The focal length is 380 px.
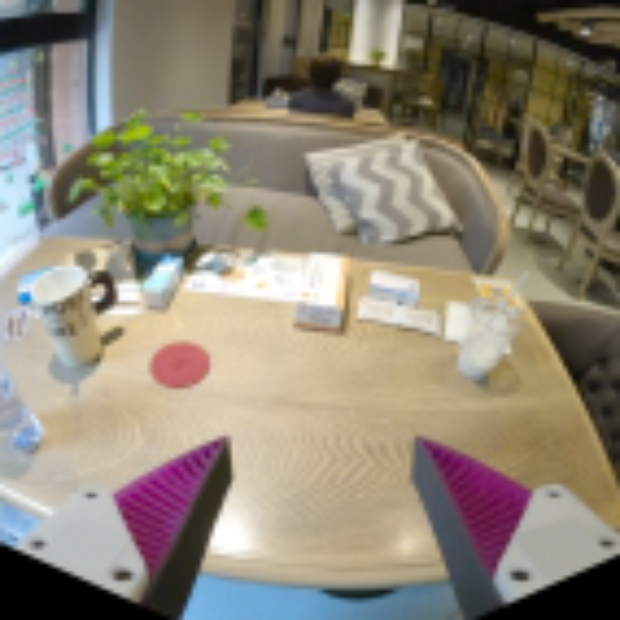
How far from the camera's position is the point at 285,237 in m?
1.310

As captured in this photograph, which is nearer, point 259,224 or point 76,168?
point 259,224

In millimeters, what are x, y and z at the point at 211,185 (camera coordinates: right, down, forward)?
(-173, -216, 627)

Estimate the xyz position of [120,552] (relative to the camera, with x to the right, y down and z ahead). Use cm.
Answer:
(-4.6, 5.8, 6.8)

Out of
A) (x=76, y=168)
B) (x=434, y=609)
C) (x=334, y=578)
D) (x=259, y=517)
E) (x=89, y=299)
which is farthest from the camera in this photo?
(x=76, y=168)

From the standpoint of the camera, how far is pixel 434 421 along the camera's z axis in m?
0.482

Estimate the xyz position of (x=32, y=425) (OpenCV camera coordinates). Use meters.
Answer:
(-0.354, 0.149, 0.370)

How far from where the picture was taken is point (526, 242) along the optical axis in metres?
2.873

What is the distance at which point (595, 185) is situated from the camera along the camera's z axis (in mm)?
1891

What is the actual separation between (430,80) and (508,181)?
84.42 inches

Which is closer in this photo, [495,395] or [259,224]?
[495,395]

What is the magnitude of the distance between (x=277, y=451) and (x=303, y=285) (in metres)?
0.281

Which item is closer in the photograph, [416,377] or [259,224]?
[416,377]

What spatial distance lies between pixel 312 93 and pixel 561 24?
5352mm

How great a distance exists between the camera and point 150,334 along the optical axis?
568 millimetres

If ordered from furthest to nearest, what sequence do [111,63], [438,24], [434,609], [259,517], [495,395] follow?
[438,24] → [111,63] → [434,609] → [495,395] → [259,517]

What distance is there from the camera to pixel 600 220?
1885mm

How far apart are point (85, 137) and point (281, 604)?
219.0cm

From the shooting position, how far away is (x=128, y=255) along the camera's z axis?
0.683 meters

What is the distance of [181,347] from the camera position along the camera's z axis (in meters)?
0.553

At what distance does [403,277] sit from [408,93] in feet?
17.783

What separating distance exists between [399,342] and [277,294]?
230 millimetres

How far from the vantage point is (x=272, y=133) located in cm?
152.5
